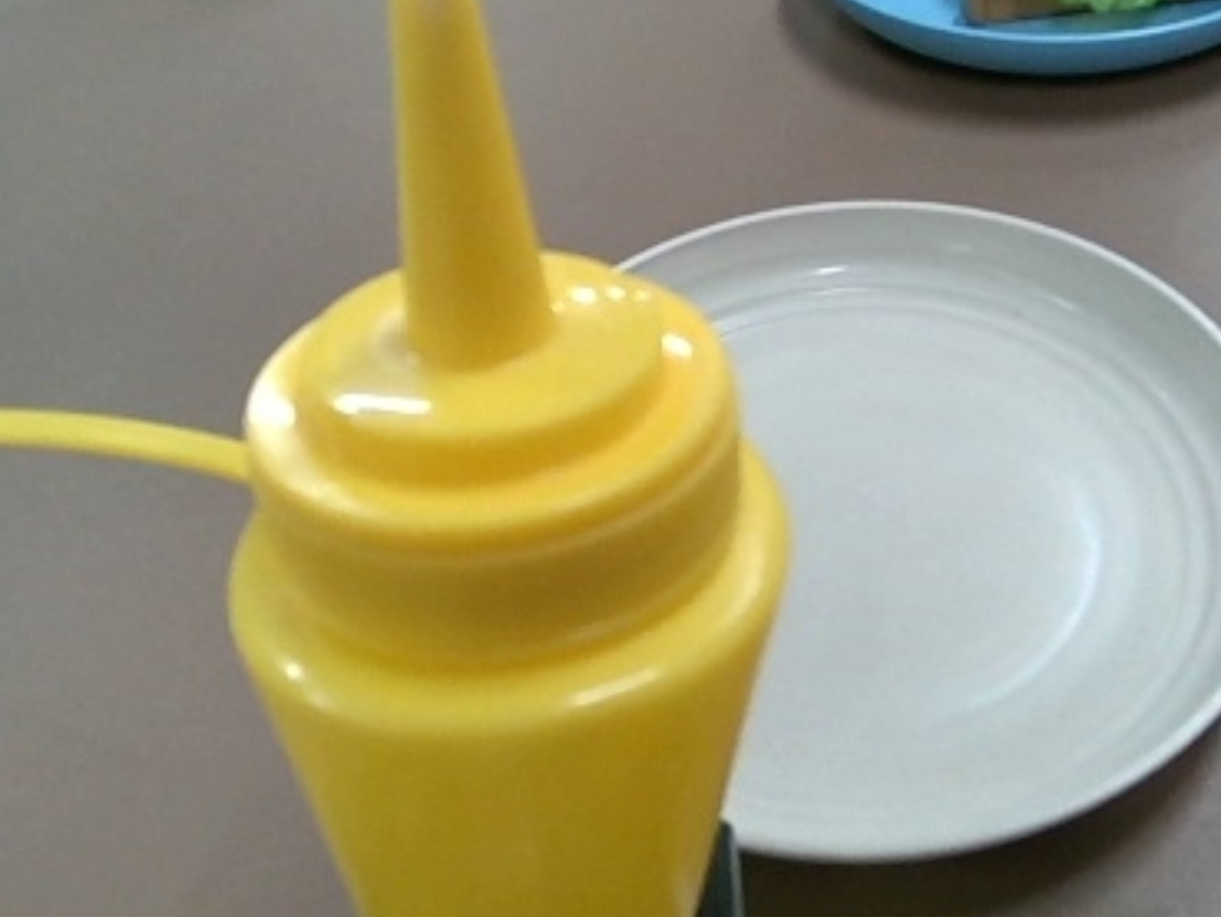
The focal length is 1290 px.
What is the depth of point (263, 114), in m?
0.508
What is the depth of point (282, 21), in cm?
56.0
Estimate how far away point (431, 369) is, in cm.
8.3
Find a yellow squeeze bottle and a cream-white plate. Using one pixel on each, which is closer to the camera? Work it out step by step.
Yellow squeeze bottle: pixel (507, 574), depth ≈ 7.8 cm
Cream-white plate: pixel (1037, 468), depth ≈ 32.3 cm
Compare the depths: 7.8 < 32.3
Closer to the camera: yellow squeeze bottle
